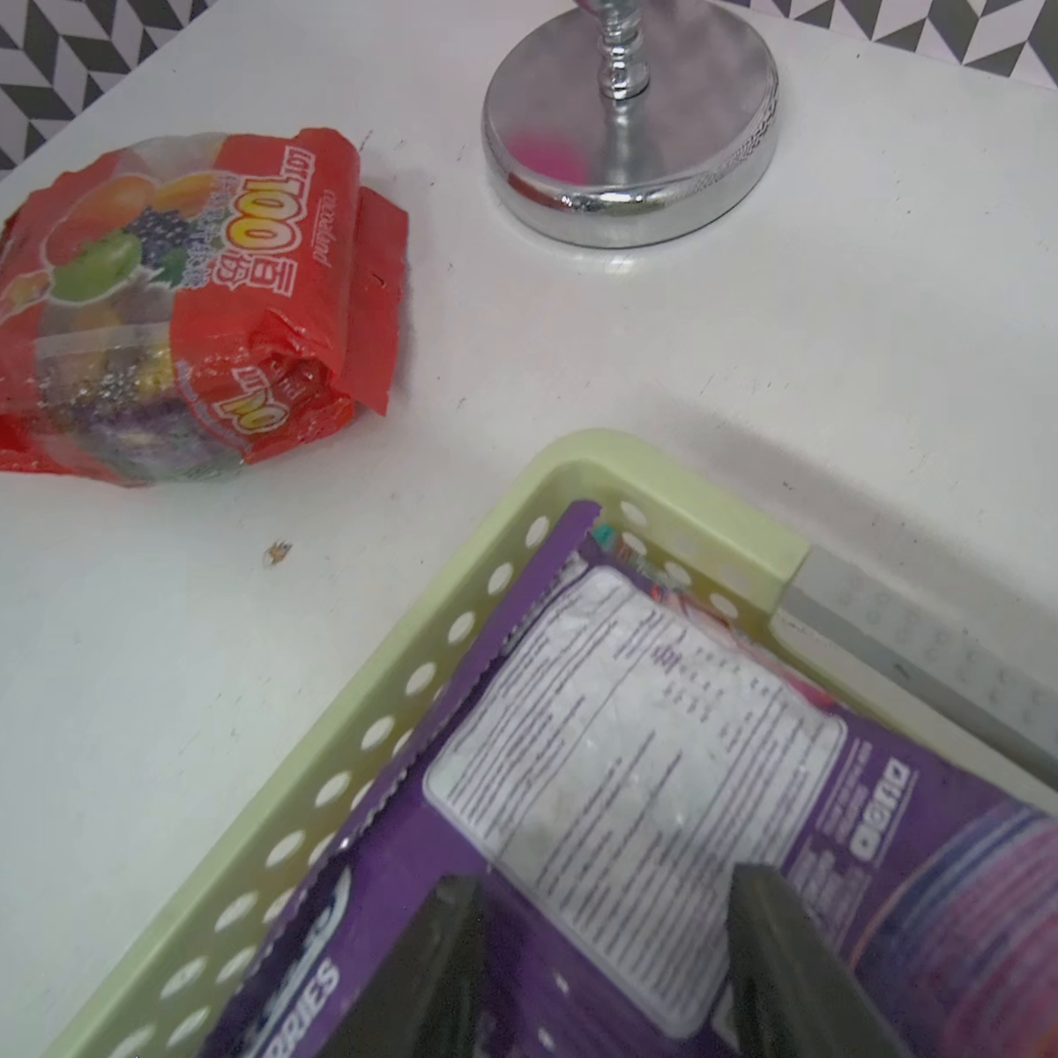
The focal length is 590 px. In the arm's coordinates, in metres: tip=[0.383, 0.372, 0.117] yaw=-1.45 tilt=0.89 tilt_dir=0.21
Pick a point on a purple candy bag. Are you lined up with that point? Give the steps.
Purple candy bag: at (641, 760)
Going straight down, the gripper lands at: (577, 884)
Error right in the picture ≈ 0.014 m
Error up in the picture ≈ 0.021 m
Picture right, in the arm's axes = (cos(yaw), sin(yaw)) = (cos(-1.45), sin(-1.45)) = (0.121, -0.993)
Picture up, in the arm's axes = (-sin(yaw), cos(yaw)) = (0.993, 0.121)
Move = error right × picture right + error up × picture up = 0.014 × (0.121, -0.993) + 0.021 × (0.993, 0.121) = (0.023, -0.011) m
New position = tip + move = (0.383, 0.372) + (0.023, -0.011) = (0.406, 0.361) m
Distance to move = √(0.023² + (-0.011)²) = 0.025 m
Lined up (within 0.02 m)? 0.025 ≥ 0.02, so no
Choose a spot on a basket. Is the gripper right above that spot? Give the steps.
Basket: at (641, 458)
Going straight down, the gripper lands at: (577, 884)
Error right in the picture ≈ 0.017 m
Error up in the picture ≈ 0.088 m
Picture right, in the arm's axes = (cos(yaw), sin(yaw)) = (cos(-1.45), sin(-1.45)) = (0.121, -0.993)
Picture up, in the arm's axes = (-sin(yaw), cos(yaw)) = (0.993, 0.121)
Move = error right × picture right + error up × picture up = 0.017 × (0.121, -0.993) + 0.088 × (0.993, 0.121) = (0.089, -0.006) m
New position = tip + move = (0.383, 0.372) + (0.089, -0.006) = (0.472, 0.366) m
Distance to move = √(0.089² + (-0.006)²) = 0.089 m
Lined up (within 0.02 m)? 0.089 ≥ 0.02, so no
